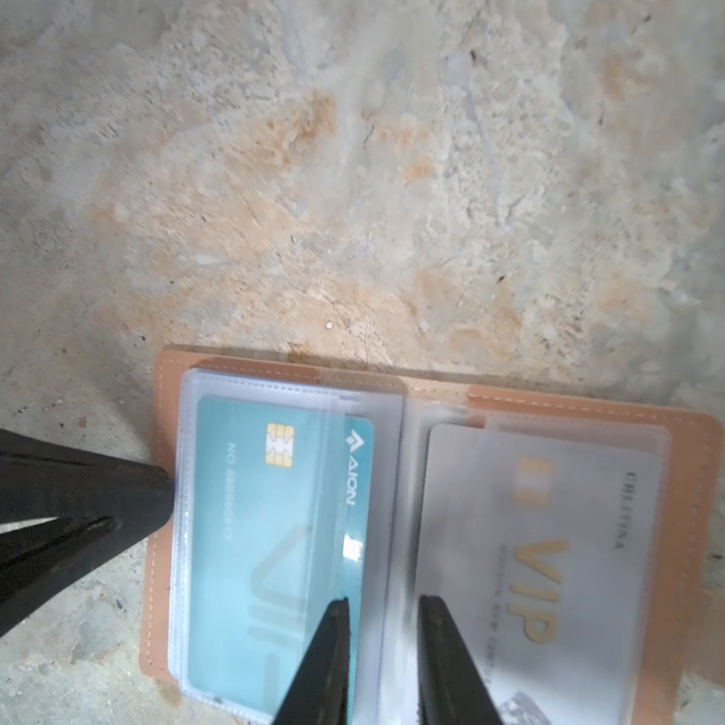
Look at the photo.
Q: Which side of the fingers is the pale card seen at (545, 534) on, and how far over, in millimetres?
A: From here, 44 millimetres right.
